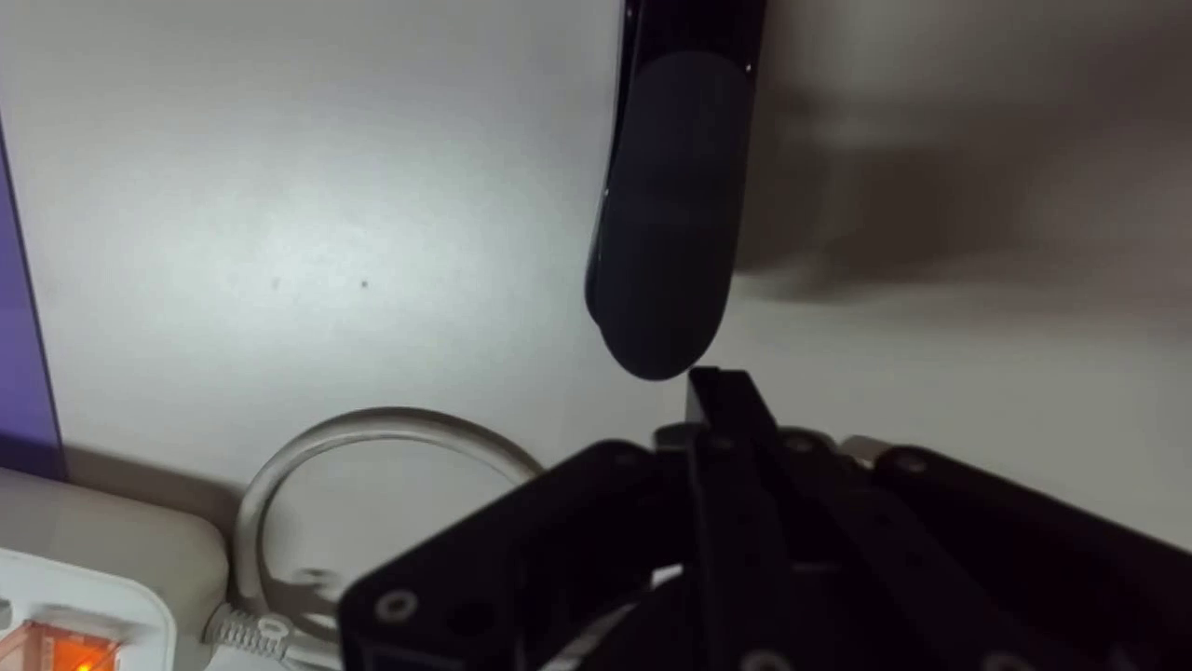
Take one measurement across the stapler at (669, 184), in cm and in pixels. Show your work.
Physical size ≈ 3.6 cm
Edges: (606, 176), (743, 195)
Size in pixels = √((743 - 606)² + (195 - 176)²) = 138 px
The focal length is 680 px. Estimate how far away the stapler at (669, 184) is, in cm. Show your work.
Depth = focal length × physical size / size in pixels = 680 × 3.6 / 138 = 17.7 cm
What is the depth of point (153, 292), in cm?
24.4
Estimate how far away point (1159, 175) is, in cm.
23.4
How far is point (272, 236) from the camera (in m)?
0.24
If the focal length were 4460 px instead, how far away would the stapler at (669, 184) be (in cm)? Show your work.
Depth = focal length × physical size / size in pixels = 4460 × 3.6 / 138 = 116.3 cm
